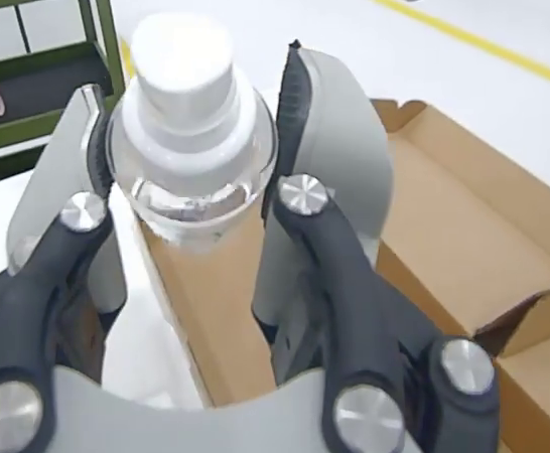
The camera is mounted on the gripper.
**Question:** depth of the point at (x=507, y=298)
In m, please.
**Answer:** around 0.484 m

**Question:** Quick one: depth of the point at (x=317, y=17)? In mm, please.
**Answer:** around 2092 mm

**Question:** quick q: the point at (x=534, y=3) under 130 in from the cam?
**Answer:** yep

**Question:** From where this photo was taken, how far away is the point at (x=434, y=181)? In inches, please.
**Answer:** around 24.5 in

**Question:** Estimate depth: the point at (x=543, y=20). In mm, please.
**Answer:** around 1984 mm

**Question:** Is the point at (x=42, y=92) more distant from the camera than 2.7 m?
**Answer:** nope

